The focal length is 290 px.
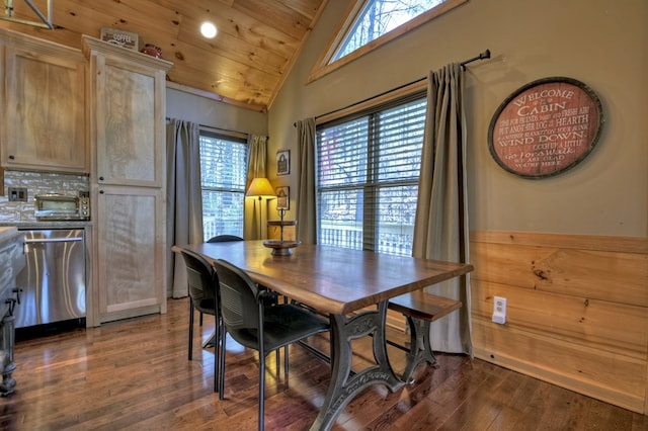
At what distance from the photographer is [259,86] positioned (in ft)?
12.7

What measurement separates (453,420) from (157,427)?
56.3 inches

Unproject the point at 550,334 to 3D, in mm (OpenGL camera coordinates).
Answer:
(1397, -734, -1801)

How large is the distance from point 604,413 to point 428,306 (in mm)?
1000

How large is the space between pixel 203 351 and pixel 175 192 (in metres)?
1.94

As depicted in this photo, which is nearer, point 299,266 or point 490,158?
point 299,266

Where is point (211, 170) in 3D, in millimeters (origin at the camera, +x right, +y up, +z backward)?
(-1449, 578, -3744)

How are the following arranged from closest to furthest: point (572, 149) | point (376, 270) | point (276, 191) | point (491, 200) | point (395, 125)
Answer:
point (376, 270) < point (572, 149) < point (491, 200) < point (395, 125) < point (276, 191)

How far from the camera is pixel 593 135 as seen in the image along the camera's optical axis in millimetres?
1634

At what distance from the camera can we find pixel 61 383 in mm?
1689

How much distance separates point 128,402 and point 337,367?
1.15m

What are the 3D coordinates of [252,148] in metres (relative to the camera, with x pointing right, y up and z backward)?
(-0.98, 0.93, -4.02)

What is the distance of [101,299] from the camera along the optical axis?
99.6 inches

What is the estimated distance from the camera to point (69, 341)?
7.35 feet

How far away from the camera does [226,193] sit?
389cm

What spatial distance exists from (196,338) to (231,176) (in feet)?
7.24

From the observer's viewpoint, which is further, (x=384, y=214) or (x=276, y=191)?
(x=276, y=191)

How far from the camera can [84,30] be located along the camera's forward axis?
268 cm

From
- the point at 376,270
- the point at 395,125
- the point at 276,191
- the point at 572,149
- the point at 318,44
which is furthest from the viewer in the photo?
the point at 276,191

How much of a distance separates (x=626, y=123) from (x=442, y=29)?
4.56 ft

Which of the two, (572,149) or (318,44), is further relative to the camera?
(318,44)

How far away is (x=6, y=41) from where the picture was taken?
224cm

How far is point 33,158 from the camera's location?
7.82 feet
